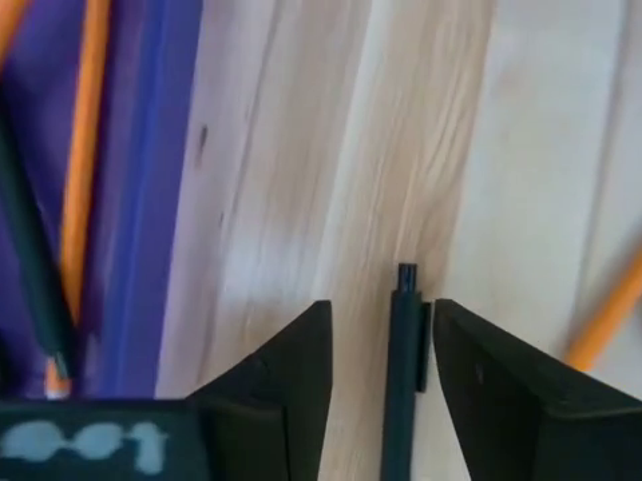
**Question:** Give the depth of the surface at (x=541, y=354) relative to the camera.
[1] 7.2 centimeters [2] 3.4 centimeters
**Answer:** [1]

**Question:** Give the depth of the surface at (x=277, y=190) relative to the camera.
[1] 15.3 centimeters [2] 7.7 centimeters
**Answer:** [1]

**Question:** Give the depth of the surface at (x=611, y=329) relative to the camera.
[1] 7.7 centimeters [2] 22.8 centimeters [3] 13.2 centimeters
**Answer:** [3]

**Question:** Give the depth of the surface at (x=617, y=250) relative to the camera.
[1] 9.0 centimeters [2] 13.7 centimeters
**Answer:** [2]

